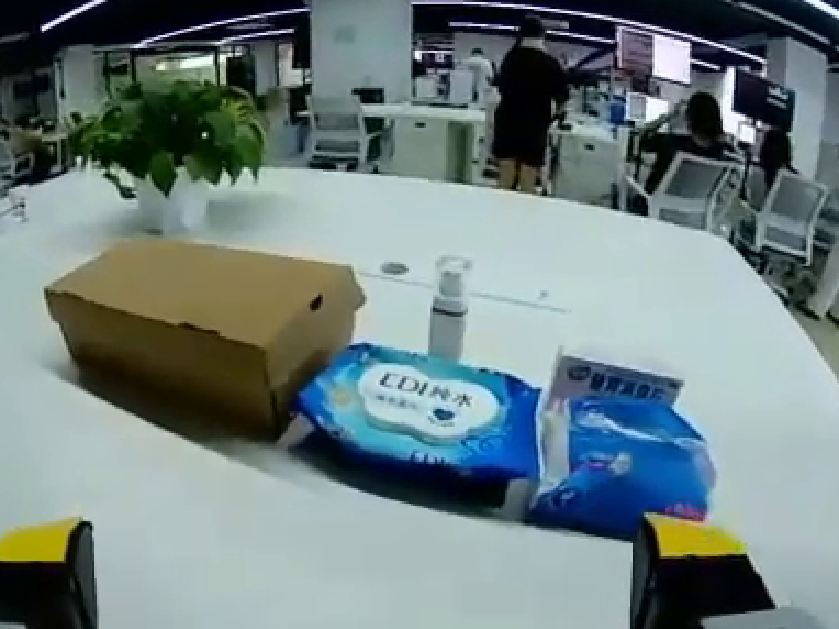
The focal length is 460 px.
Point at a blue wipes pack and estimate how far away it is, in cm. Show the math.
Pixel: (409, 410)
Opposite edges: (304, 390), (537, 435)
Apparent size = √((537 − 304)² + (435 − 390)²) = 237 px
True size ≈ 17.6 cm
Depth = focal length × true size / apparent size = 460 × 17.6 / 237 = 34.2 cm
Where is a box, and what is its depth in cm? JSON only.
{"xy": [214, 330], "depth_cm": 33.4}
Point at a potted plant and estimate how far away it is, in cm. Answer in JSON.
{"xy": [165, 144], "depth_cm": 69.5}
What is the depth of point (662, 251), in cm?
74.7
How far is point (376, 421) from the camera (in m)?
0.327
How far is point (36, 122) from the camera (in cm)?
490.0
